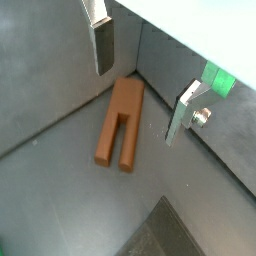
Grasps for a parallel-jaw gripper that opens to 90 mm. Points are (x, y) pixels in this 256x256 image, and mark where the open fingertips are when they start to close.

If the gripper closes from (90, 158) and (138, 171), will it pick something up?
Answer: No

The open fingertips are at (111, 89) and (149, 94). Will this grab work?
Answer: No

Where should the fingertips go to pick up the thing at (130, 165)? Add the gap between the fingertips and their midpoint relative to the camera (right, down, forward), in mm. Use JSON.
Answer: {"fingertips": [[102, 117], [144, 126]], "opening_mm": 83, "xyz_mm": [-3, -10, 302]}

